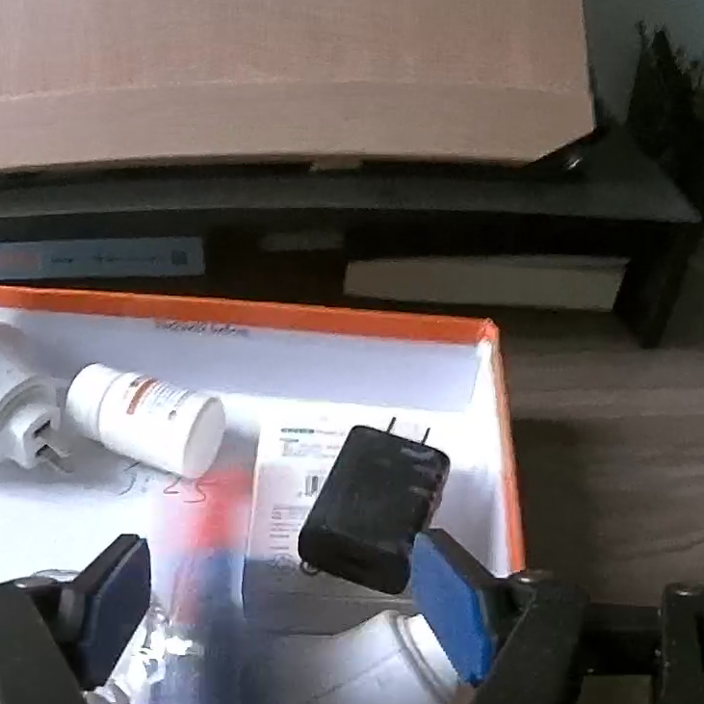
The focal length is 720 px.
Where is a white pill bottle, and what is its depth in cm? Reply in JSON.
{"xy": [144, 417], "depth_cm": 25.5}
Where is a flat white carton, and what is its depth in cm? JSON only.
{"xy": [284, 489], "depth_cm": 23.5}
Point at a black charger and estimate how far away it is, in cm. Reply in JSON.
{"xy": [376, 508], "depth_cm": 20.7}
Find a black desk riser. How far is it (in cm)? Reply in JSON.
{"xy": [177, 199], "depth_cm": 28.6}
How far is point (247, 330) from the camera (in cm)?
28.1
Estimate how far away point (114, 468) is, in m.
0.27
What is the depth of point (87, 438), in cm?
28.5
